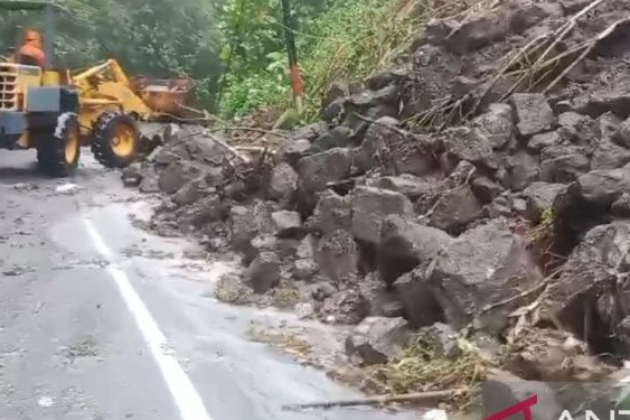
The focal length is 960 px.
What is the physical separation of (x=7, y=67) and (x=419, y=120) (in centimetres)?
899

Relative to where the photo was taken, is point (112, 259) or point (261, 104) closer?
point (112, 259)

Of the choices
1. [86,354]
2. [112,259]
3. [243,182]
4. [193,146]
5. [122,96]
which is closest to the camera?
[86,354]

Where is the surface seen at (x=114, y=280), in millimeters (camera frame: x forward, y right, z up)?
(9483, -1971, -693)

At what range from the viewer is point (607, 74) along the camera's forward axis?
9529 millimetres

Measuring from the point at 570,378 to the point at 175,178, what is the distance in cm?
1059

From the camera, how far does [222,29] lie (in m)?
37.1

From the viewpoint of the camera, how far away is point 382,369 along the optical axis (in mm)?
6614

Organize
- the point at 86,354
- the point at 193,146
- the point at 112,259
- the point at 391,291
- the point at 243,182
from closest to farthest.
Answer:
the point at 86,354, the point at 391,291, the point at 112,259, the point at 243,182, the point at 193,146

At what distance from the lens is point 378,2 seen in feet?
53.3

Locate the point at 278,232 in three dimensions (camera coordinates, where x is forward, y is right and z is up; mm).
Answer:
(10582, -406, -245)

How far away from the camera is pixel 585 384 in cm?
543

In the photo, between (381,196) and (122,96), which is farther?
(122,96)

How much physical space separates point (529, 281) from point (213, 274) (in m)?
4.09

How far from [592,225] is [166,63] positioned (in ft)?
116

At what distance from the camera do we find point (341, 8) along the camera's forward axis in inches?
878

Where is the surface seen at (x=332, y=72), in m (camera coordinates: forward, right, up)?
(15.11, 0.28, 2.17)

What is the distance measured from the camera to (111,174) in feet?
60.0

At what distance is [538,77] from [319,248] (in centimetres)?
297

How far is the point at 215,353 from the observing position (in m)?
7.18

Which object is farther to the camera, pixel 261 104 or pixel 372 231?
pixel 261 104

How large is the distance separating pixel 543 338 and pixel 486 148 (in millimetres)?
3221

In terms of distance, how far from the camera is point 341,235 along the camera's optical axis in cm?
957
